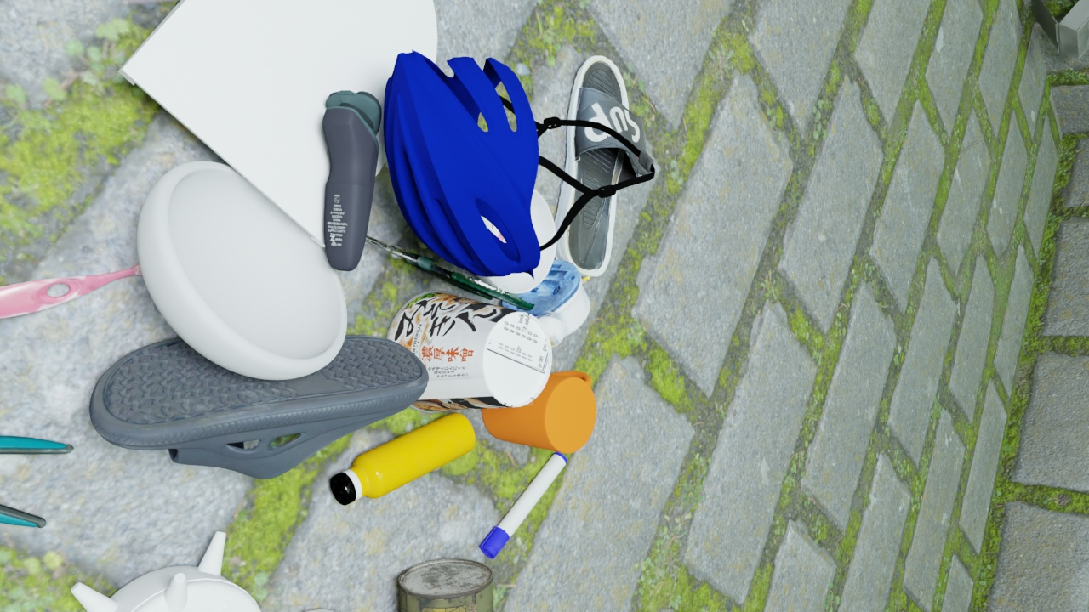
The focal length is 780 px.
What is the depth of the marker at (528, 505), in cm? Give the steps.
Edges: (563, 454), (484, 554)
Physical size parallel to the image plane ≈ 14.2 cm
Apparent size = √((563 − 484)² + (554 − 454)²) = 127 px
Distance = focal length × physical size / apparent size = 780 × 14.2 / 127 = 87.2 cm
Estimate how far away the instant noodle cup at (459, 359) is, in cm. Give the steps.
Edges: (387, 338), (549, 338)
Physical size parallel to the image plane ≈ 15.4 cm
Apparent size = 549 − 387 = 162 px
Distance = focal length × physical size / apparent size = 780 × 15.4 / 162 = 74.1 cm
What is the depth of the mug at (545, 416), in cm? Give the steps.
Edges: (481, 413), (596, 413)
Physical size parallel to the image plane ≈ 12.3 cm
Apparent size = 596 − 481 = 115 px
Distance = focal length × physical size / apparent size = 780 × 12.3 / 115 = 83.4 cm
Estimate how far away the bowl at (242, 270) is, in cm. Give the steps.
Edges: (147, 197), (333, 360)
Physical size parallel to the image plane ≈ 18.5 cm
Apparent size = √((333 − 147)² + (360 − 197)²) = 247 px
Distance = focal length × physical size / apparent size = 780 × 18.5 / 247 = 58.4 cm
